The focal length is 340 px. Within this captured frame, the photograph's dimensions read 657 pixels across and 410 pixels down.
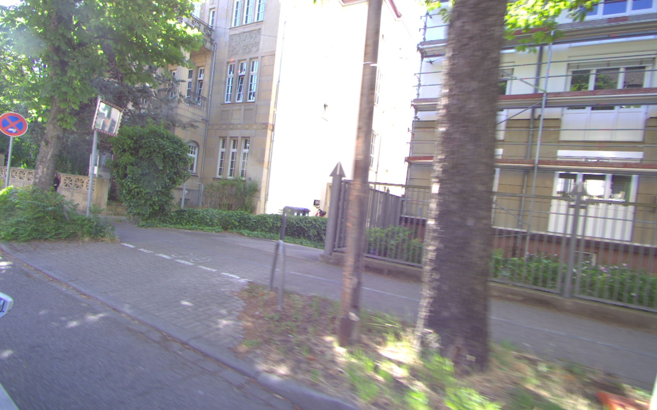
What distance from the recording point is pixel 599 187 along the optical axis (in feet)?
48.7

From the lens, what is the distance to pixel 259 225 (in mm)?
14019

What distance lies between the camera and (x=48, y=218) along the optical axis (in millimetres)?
7692

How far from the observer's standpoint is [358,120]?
11.1ft

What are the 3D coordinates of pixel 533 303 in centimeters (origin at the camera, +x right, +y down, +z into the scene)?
(375, 158, 622)

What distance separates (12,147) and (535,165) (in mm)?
25819

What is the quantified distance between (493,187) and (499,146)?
37cm

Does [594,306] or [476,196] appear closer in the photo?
[476,196]

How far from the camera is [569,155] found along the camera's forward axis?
36.0 ft

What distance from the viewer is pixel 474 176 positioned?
2.95m

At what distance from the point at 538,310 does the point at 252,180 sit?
14169 mm

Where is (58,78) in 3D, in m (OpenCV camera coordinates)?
(-6.40, -3.08, 7.96)

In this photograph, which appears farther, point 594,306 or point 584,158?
point 584,158

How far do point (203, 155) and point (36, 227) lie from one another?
1224 centimetres

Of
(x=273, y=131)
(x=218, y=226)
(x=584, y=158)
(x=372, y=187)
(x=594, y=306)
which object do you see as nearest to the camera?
(x=372, y=187)

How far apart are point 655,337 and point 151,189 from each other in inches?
504

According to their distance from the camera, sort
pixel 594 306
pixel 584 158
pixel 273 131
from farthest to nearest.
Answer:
pixel 273 131
pixel 584 158
pixel 594 306

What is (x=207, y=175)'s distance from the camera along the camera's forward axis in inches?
748

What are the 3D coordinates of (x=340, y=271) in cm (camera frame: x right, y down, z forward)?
(23, 122, 746)

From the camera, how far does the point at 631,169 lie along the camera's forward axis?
9398mm

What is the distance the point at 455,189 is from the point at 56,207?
8420mm

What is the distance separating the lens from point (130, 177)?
11146 mm
